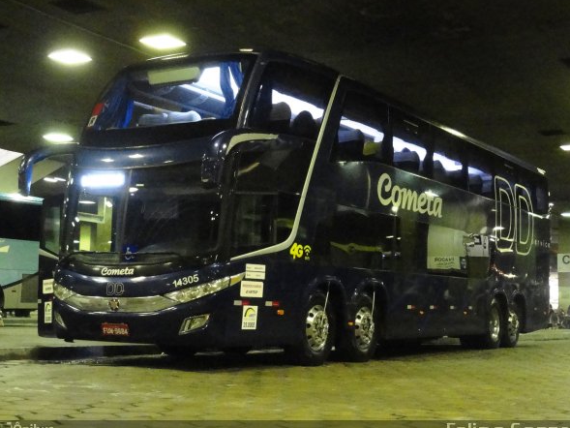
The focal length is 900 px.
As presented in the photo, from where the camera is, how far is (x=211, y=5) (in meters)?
13.0

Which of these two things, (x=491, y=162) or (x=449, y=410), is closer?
(x=449, y=410)

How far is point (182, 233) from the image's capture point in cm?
1124

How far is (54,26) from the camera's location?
14.3m

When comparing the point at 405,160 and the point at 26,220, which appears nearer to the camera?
the point at 405,160

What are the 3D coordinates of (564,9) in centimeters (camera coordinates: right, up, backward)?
(393, 287, -1261)

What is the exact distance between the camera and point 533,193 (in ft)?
70.3

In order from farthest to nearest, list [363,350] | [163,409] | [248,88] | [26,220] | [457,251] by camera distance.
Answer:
[26,220]
[457,251]
[363,350]
[248,88]
[163,409]

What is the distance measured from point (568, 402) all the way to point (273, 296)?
13.8 ft

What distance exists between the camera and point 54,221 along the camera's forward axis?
45.7ft

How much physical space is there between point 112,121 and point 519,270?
11.4m

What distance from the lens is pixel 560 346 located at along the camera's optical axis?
22227 millimetres

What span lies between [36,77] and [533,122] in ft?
35.9

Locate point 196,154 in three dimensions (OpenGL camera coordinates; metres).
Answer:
(-1.09, 0.74, -11.20)

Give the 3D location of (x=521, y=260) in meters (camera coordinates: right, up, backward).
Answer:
(5.36, -1.07, -20.39)

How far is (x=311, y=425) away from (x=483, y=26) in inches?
325

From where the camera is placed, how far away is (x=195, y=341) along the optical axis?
11.1 m

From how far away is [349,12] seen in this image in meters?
13.0

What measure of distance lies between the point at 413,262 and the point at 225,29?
200 inches

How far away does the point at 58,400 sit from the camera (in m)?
8.16

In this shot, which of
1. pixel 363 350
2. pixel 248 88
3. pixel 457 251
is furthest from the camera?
pixel 457 251

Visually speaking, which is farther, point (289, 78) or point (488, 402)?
point (289, 78)

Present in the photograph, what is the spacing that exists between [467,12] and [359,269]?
13.6ft
